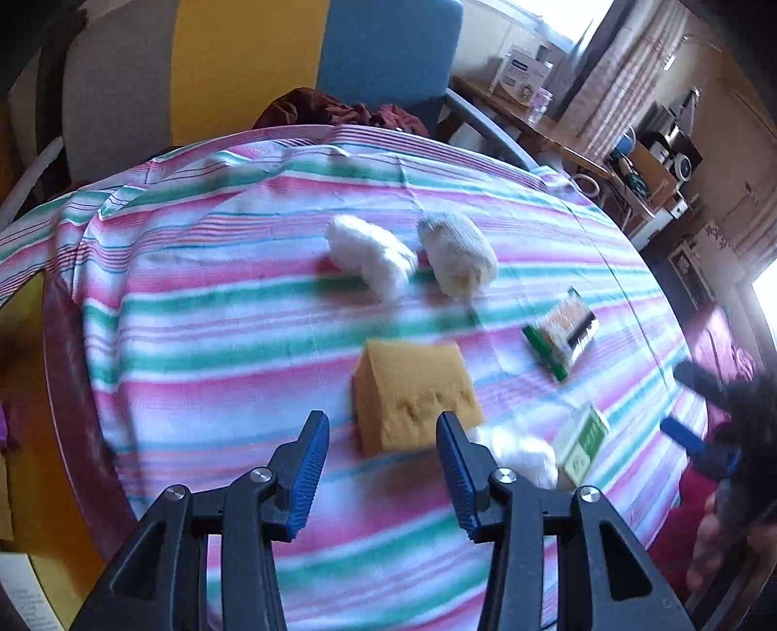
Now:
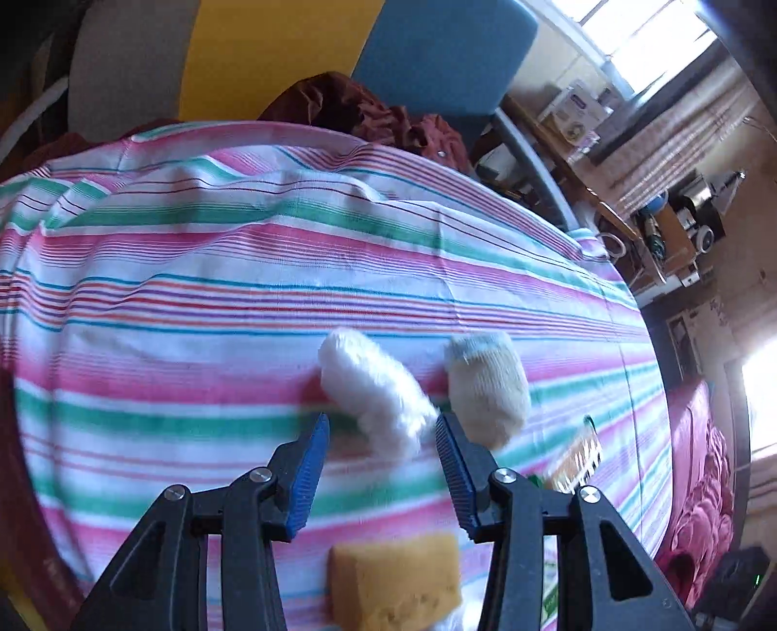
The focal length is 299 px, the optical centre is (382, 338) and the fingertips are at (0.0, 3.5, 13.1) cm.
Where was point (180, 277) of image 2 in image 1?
[224, 213]
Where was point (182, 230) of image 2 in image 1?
[218, 193]
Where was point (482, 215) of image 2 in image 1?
[438, 160]
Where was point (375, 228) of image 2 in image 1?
[353, 173]
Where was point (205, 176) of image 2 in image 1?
[227, 160]
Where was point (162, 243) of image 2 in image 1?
[205, 202]
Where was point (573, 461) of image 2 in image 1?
[564, 316]
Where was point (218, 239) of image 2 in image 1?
[245, 191]
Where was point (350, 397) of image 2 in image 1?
[351, 255]
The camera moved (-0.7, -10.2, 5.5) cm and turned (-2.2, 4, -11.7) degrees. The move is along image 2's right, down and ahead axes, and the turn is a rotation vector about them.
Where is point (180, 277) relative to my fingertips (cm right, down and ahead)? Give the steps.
Match in image 1: (224, 213)
Lens distortion: too large to triangulate
Estimated depth ≈ 13.9 cm
Right of the camera ≈ -11.4 cm
Down from the camera ≈ -3.5 cm
From the fingertips = (right, down, depth) - fingertips = (-11.4, -3.5, 13.9) - (0.0, 3.5, 13.1) = (-11.4, -7.0, 0.8) cm
Between the fingers? no
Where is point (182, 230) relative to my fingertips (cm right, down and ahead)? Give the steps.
Match in image 1: (218, 193)
Lens distortion: too large to triangulate
Estimated depth ≈ 14.7 cm
Right of the camera ≈ -12.4 cm
Down from the camera ≈ -6.8 cm
From the fingertips = (right, down, depth) - fingertips = (-12.4, -6.8, 14.7) - (0.0, 3.5, 13.1) = (-12.4, -10.3, 1.6) cm
Between the fingers? no
